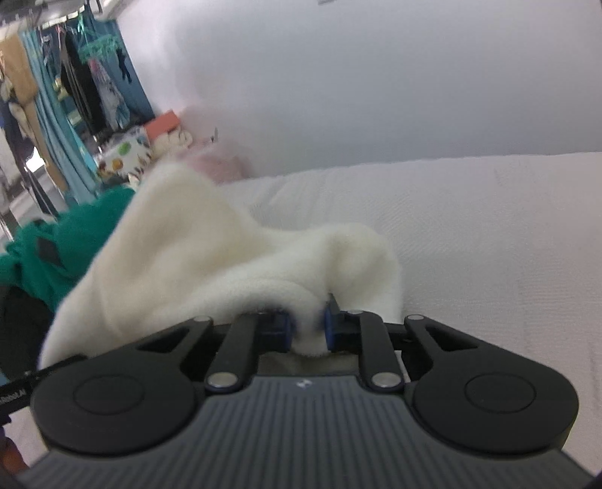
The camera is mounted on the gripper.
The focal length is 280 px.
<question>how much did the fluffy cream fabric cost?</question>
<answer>can't tell from the photo</answer>
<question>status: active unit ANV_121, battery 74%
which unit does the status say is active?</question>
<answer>ANV_121</answer>
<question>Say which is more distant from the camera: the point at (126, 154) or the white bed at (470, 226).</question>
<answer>The point at (126, 154)</answer>
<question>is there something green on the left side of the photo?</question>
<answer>yes, there's a green piece of fabric on the left.</answer>
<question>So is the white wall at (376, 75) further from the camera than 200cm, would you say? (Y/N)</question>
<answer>N</answer>
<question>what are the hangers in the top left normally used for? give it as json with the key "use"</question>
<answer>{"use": "hanging up clothes"}</answer>
